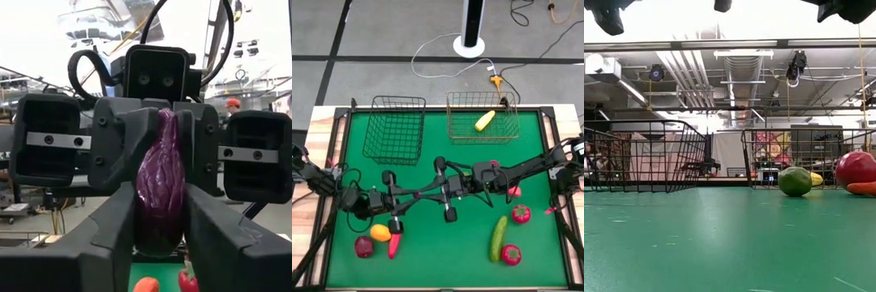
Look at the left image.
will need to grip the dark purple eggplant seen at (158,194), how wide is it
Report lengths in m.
0.018 meters
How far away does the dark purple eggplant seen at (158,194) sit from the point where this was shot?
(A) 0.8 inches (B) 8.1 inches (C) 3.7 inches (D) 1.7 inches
C
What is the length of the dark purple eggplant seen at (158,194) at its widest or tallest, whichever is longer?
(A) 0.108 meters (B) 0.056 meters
B
